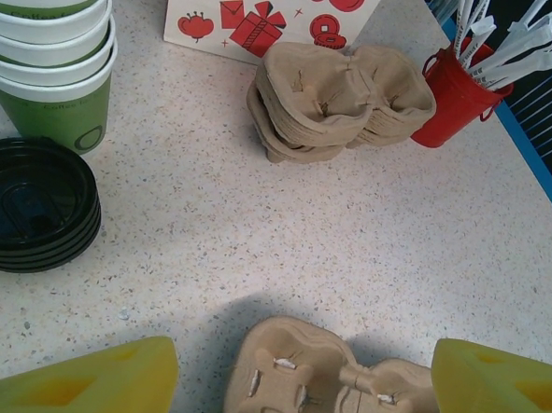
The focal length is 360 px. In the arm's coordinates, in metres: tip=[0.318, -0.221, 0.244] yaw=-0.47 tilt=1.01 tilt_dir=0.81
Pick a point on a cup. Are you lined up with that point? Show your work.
Cup: at (67, 114)
Where the gripper would land if it went straight down: (182, 390)
Error right in the image ≈ -0.115 m
Error up in the image ≈ 0.171 m
Image right, in the arm's axes = (cos(yaw), sin(yaw)) = (cos(-0.47), sin(-0.47)) = (0.892, -0.453)
Image up, in the arm's axes = (-sin(yaw), cos(yaw)) = (0.453, 0.892)
Move = error right * image right + error up * image up = -0.115 * (0.892, -0.453) + 0.171 * (0.453, 0.892) = (-0.025, 0.205) m
Goal = tip + move = (0.318, -0.221) + (-0.025, 0.205) = (0.293, -0.016) m
Length of the move = sqrt((-0.025)^2 + 0.205^2) = 0.207 m
Lined up (within 0.02 m)? 0.207 >= 0.02, so no
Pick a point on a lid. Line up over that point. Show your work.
Lid: at (49, 191)
Where the gripper would land if it went straight down: (182, 390)
Error right in the image ≈ -0.121 m
Error up in the image ≈ 0.129 m
Image right, in the arm's axes = (cos(yaw), sin(yaw)) = (cos(-0.47), sin(-0.47)) = (0.892, -0.453)
Image up, in the arm's axes = (-sin(yaw), cos(yaw)) = (0.453, 0.892)
Move = error right * image right + error up * image up = -0.121 * (0.892, -0.453) + 0.129 * (0.453, 0.892) = (-0.049, 0.170) m
Goal = tip + move = (0.318, -0.221) + (-0.049, 0.170) = (0.269, -0.051) m
Length of the move = sqrt((-0.049)^2 + 0.170^2) = 0.177 m
Already lined up (within 0.02 m)? 0.177 >= 0.02, so no
